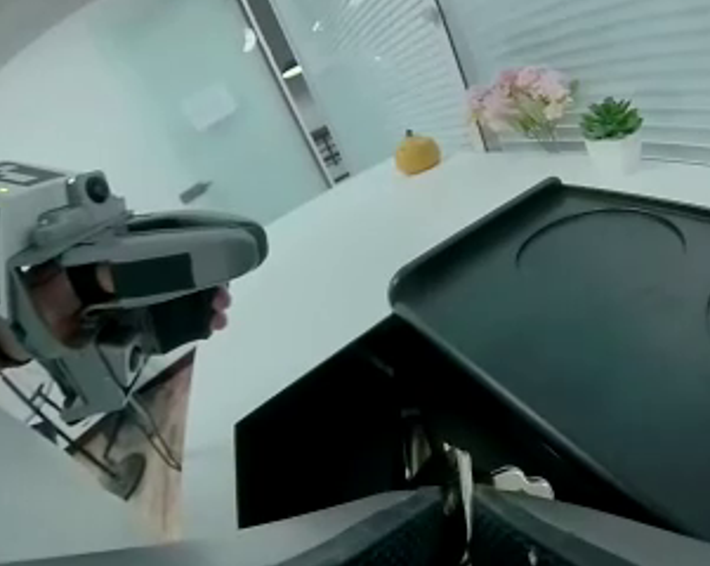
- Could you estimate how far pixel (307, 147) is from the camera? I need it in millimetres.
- I'd estimate 2417 mm.
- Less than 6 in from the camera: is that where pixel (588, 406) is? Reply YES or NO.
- YES
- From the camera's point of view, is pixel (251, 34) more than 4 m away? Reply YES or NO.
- NO
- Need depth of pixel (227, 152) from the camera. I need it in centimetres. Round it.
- Approximately 229 cm.
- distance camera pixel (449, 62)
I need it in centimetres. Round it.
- 62 cm or so.
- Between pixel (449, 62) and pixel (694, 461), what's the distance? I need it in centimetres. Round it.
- It's about 74 cm.
